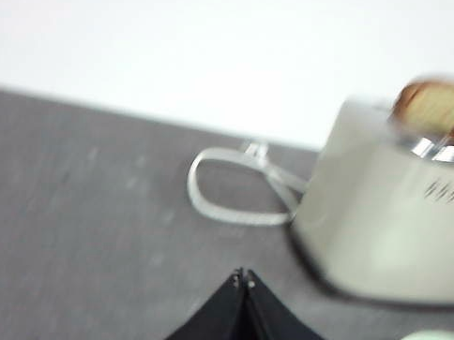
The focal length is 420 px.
**quick check: the toaster left or right of the tool tip
[A] left
[B] right**
B

**What's the approach-axis offset to the toaster from the fingertips?
[A] 54.9 centimetres
[B] 25.0 centimetres**
B

